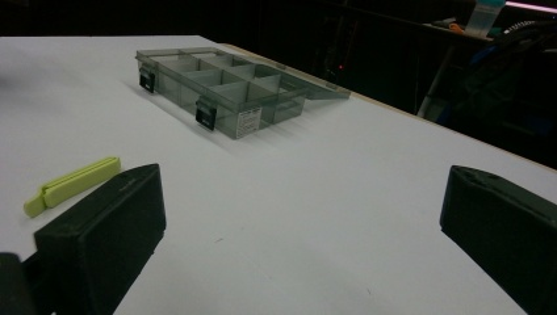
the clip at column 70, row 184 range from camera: 0.19 metres.
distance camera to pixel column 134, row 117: 0.31 metres.
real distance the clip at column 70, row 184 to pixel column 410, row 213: 0.26 metres.
